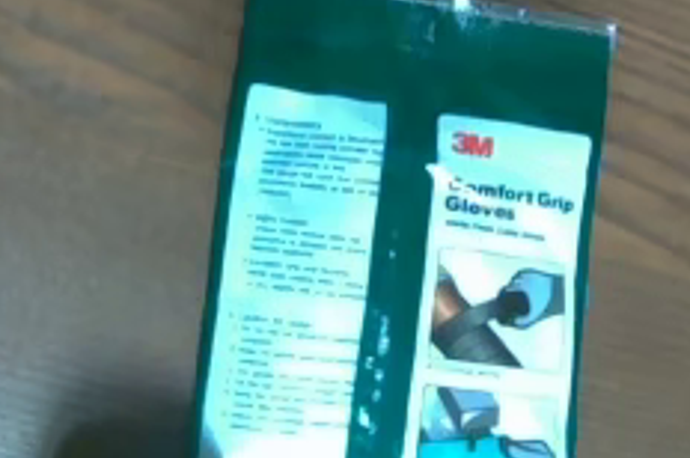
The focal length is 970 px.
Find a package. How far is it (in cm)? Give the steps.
Position in the image: (420, 102)
Edges: (205, 306), (578, 341)
Apparent span = sqrt((578 - 205)**2 + (341 - 306)**2) = 375 px
Actual span ~ 13.6 cm
Distance from the camera = focal length * actual span / apparent span = 970 * 13.6 / 375 = 35.2 cm
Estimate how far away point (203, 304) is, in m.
0.334
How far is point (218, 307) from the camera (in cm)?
33.1
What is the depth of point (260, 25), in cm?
35.1
